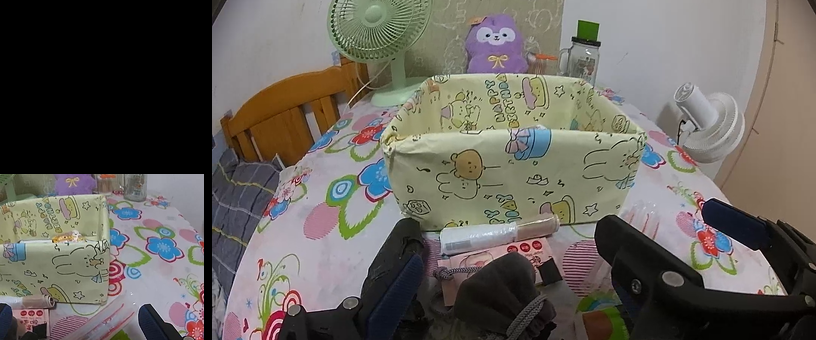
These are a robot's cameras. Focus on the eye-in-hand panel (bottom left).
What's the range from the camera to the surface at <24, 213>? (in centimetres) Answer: 28.0 centimetres
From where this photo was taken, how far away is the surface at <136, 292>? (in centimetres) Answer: 23.1 centimetres
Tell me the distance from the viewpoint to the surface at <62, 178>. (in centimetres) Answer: 49.0 centimetres
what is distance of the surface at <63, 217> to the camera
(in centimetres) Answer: 28.6 centimetres
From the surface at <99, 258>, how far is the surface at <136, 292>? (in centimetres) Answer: 10.1 centimetres
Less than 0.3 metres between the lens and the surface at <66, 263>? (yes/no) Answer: Yes
